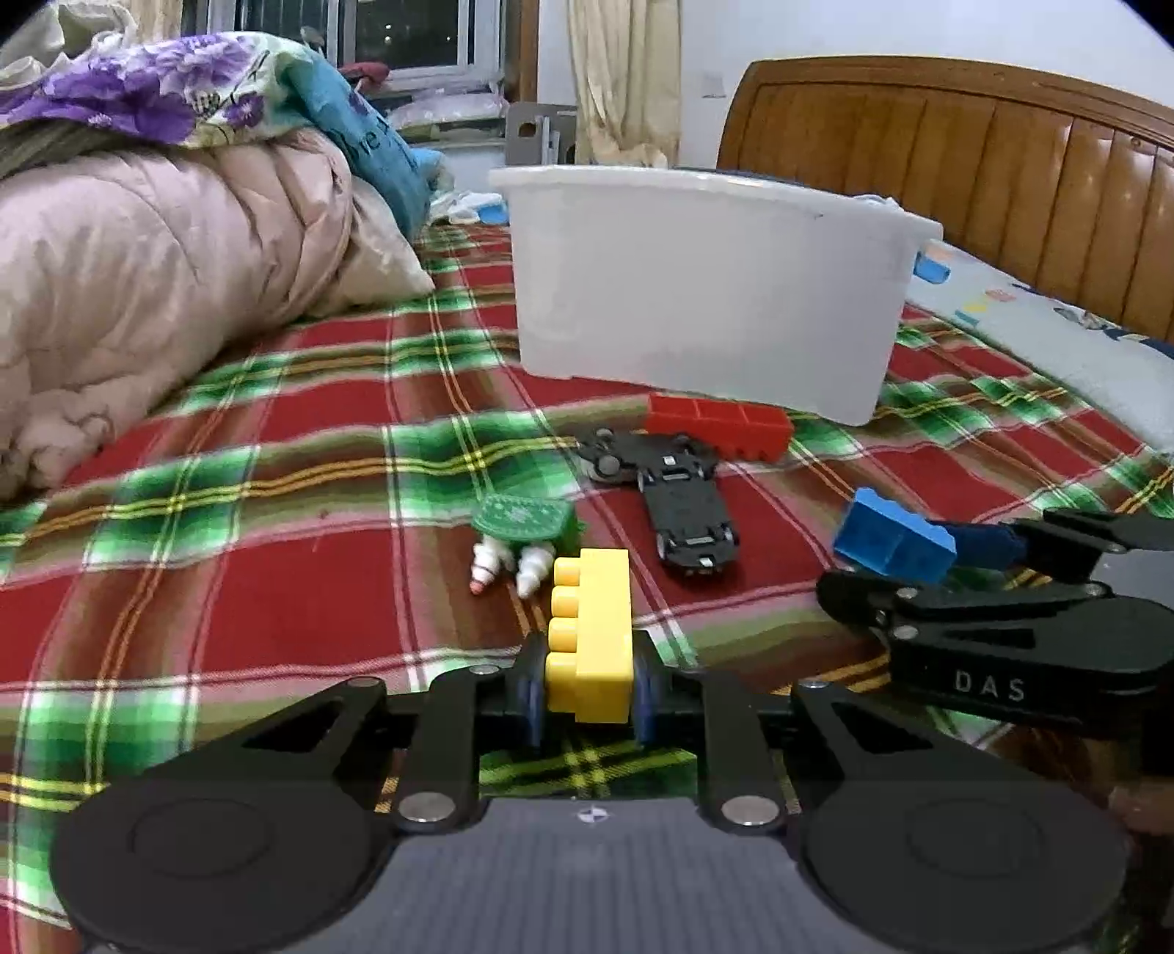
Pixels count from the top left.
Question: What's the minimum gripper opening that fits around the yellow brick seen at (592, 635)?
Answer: 2.2 cm

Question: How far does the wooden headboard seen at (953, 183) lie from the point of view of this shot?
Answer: 76.6 cm

